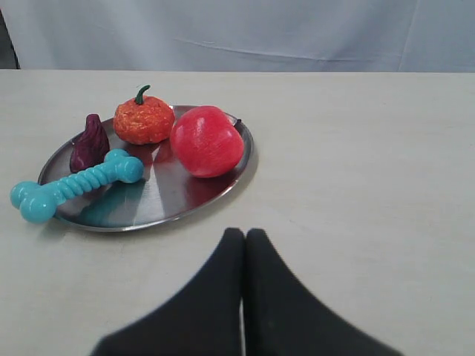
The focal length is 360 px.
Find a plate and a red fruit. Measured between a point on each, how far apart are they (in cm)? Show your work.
Plate: pixel (168, 194), depth ≈ 40.7 cm
Red fruit: pixel (206, 142), depth ≈ 38.5 cm
Offset across the image ≈ 7.2 cm
Depth offset = 40.7 − 38.5 = 2.2 cm
Distance = √(offset across the image² + depth offset²) = √(7.2² + 2.2²) = 7.5 cm
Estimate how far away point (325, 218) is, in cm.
36.0
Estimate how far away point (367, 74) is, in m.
0.621
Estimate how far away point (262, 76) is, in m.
0.661
